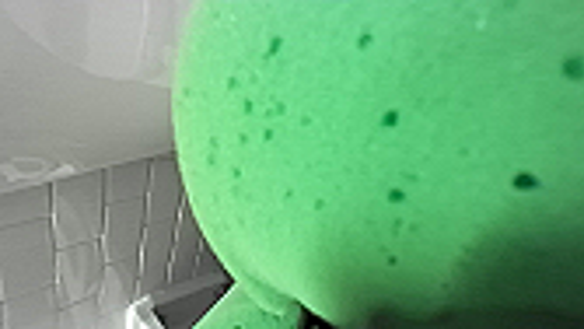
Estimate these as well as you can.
Give me the depth of the spot at pixel (173, 295). In centimeters, please. Number only.
Answer: 80.6
Please determine whether the spot at pixel (117, 288) is closer to the camera than the spot at pixel (92, 190).
Answer: No
Give me the difference in range between the spot at pixel (152, 229) and the spot at pixel (85, 124), the first being farther. In centimeters, please. Number only.
Answer: 34.0
Please give distance of the spot at pixel (173, 295) from the spot at pixel (145, 75). In centimeters, please. Number only.
Answer: 66.9
Please report the distance between the lens and the spot at pixel (145, 75). In centimeters, please. Number only.
Answer: 33.6
Distance of the spot at pixel (96, 197) from the lens in centimeters? Number only.
Answer: 55.1
